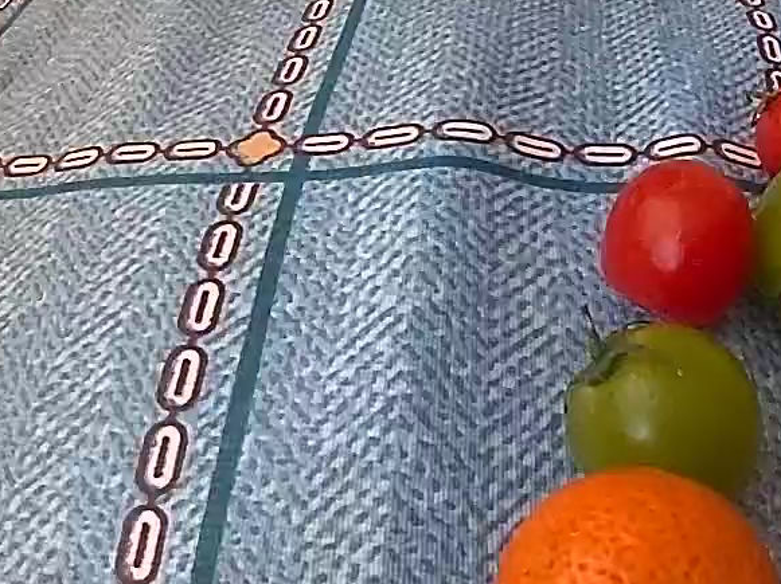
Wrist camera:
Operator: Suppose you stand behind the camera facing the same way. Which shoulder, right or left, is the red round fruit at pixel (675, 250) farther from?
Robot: left
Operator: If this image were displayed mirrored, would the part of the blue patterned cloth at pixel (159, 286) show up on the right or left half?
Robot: right
